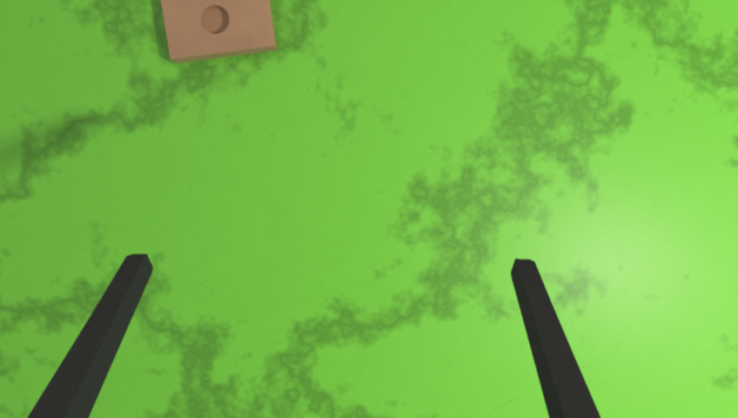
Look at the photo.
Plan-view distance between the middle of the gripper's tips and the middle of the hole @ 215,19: 15.7 cm
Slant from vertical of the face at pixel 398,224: 90°
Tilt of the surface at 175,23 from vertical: 90°
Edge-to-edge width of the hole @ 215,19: 1.9 cm
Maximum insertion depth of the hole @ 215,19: 0.7 cm
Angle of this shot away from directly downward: 4°
